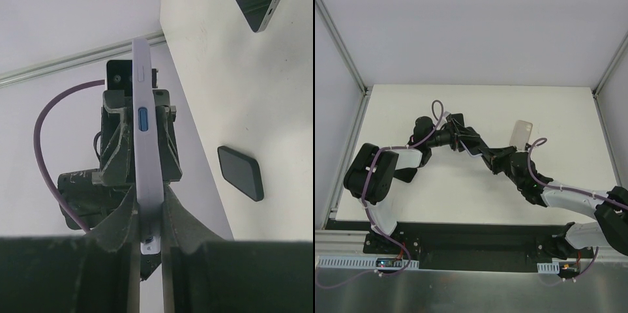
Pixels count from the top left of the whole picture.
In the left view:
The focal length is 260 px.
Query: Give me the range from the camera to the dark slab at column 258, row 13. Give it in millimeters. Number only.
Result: 276
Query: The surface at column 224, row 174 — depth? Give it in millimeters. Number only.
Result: 541
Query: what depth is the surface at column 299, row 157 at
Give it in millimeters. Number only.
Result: 295
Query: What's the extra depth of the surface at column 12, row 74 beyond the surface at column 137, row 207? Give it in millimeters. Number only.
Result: 647
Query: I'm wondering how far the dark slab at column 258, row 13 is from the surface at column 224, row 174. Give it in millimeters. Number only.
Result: 331
